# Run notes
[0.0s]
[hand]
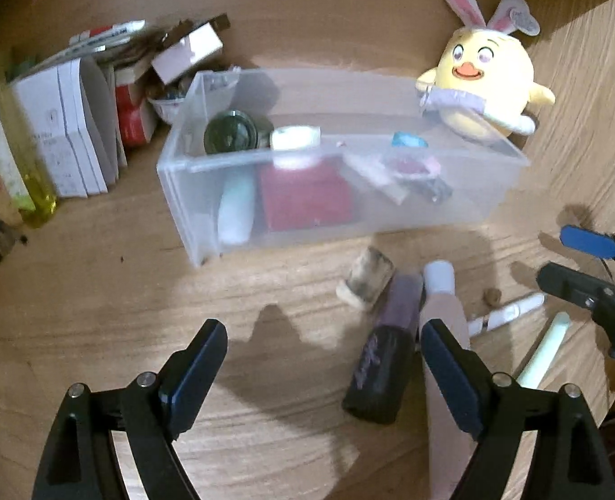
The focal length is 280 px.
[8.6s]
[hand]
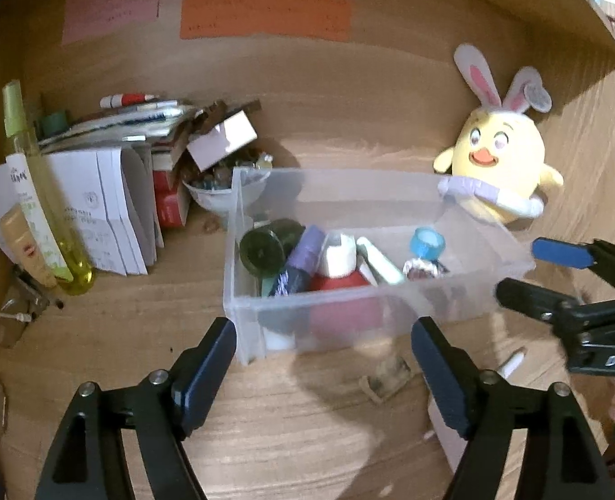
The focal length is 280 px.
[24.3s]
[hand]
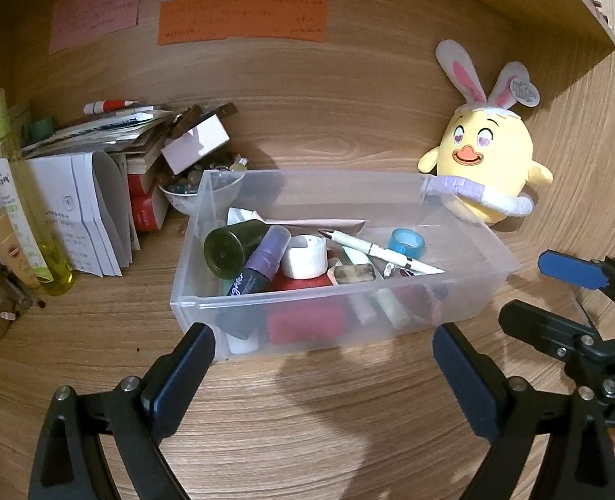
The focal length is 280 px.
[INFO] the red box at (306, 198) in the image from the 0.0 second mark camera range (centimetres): 15
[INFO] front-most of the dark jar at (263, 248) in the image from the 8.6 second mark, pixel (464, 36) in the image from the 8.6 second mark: dark jar at (263, 248) in the image from the 8.6 second mark
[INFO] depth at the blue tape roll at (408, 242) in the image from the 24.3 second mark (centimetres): 28
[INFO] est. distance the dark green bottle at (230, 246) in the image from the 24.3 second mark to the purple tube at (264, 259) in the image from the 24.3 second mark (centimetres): 3
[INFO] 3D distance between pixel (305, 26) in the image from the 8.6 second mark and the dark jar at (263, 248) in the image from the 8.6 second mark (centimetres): 27
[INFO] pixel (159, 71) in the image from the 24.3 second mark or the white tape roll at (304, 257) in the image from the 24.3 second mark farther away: pixel (159, 71) in the image from the 24.3 second mark
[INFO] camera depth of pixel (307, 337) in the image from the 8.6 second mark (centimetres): 18
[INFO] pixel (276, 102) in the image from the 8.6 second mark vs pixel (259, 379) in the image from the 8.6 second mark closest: pixel (259, 379) in the image from the 8.6 second mark
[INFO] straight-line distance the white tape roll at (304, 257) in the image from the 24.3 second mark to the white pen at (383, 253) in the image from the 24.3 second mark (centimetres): 8
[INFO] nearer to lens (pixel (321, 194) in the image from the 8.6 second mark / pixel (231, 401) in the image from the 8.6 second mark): pixel (231, 401) in the image from the 8.6 second mark
